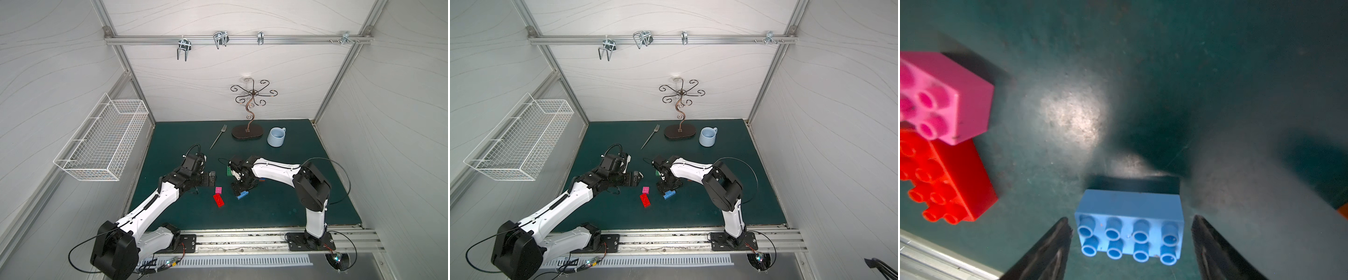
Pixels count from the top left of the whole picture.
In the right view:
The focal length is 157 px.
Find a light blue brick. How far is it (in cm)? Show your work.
Position in the image: (1130, 225)
Endpoints: (1076, 223), (1183, 230)
Size in pixels = √((1183 − 1076)² + (230 − 223)²) = 107 px
Real size ≈ 6.0 cm
Depth = focal length × real size / size in pixels = 157 × 6.0 / 107 = 8.8 cm
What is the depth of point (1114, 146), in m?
0.10
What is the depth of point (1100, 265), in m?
0.15
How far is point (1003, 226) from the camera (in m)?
0.14
